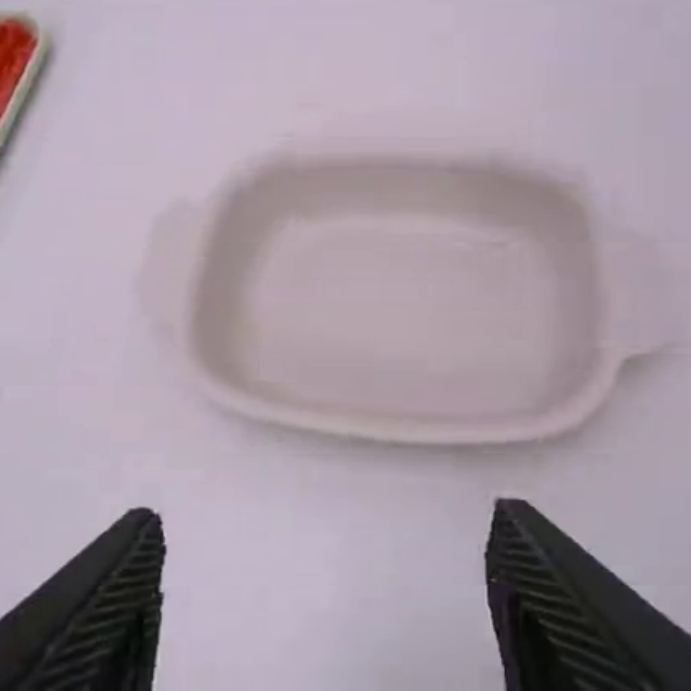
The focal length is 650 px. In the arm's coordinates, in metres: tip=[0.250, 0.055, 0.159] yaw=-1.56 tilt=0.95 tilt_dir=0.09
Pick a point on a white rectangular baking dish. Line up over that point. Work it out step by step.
White rectangular baking dish: at (394, 423)
Going straight down, the gripper lands at: (380, 612)
Gap right in the image ≈ 0.010 m
Gap up in the image ≈ 0.070 m
Image right, in the arm's axes = (cos(yaw), sin(yaw)) = (cos(-1.56), sin(-1.56)) = (0.011, -1.000)
Image up, in the arm's axes = (-sin(yaw), cos(yaw)) = (1.000, 0.011)
Move = gap right * image right + gap up * image up = 0.010 * (0.011, -1.000) + 0.070 * (1.000, 0.011) = (0.070, -0.009) m
New position = tip + move = (0.250, 0.055) + (0.070, -0.009) = (0.320, 0.046) m
Distance to move = sqrt(0.070^2 + (-0.009)^2) = 0.071 m
Lined up before moving (within 0.02 m)? 0.071 >= 0.02, so no
